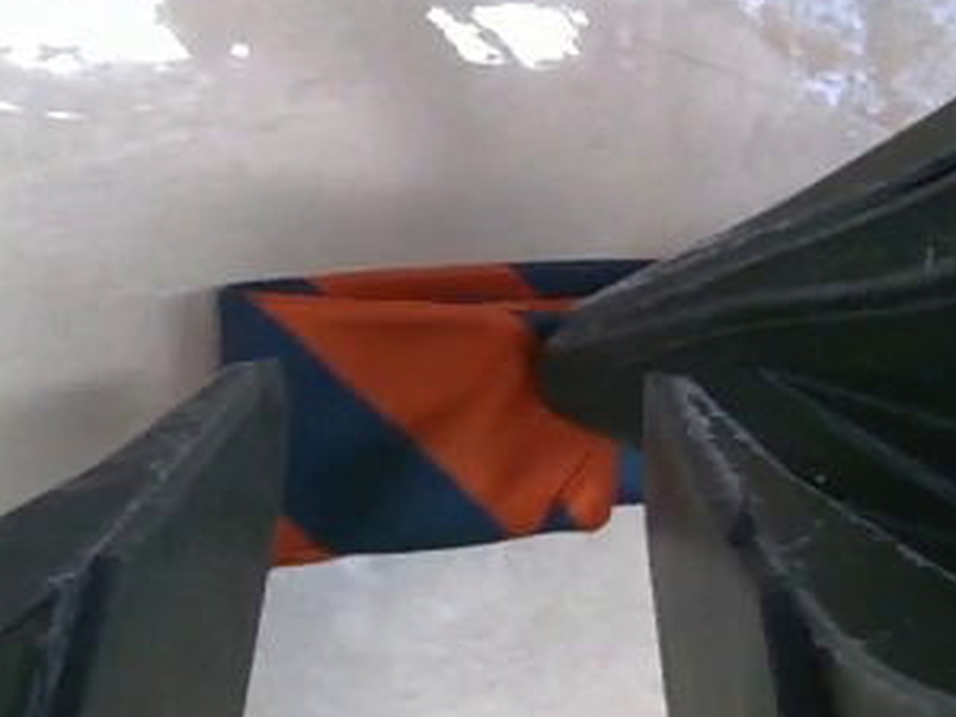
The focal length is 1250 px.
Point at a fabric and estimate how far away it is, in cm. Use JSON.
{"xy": [426, 446], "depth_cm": 17.5}
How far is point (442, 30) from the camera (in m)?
0.204
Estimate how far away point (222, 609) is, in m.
0.113
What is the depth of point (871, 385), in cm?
14.4
